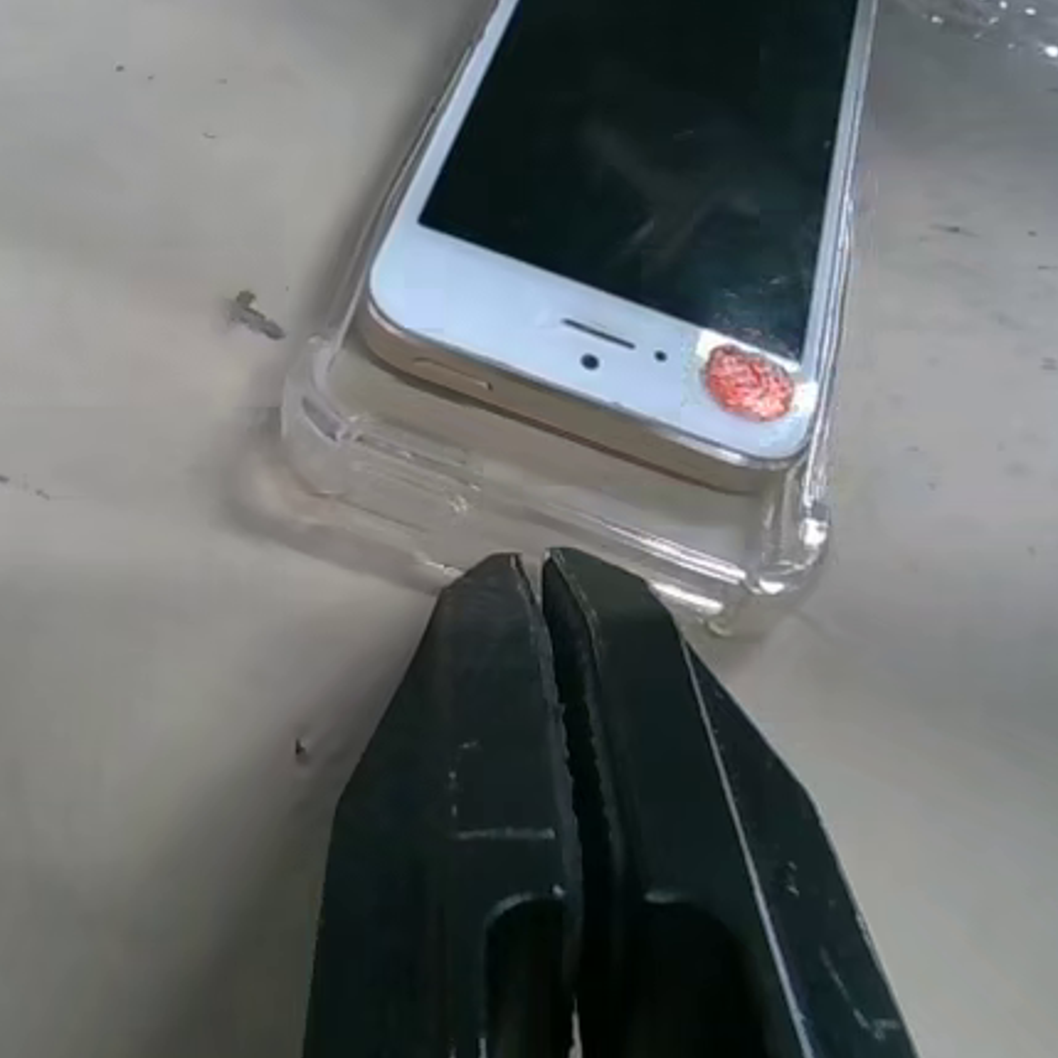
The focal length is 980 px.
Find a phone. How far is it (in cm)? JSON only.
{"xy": [610, 260], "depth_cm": 11.8}
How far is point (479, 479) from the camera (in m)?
0.11
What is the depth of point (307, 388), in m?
0.11
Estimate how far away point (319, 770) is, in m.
0.09
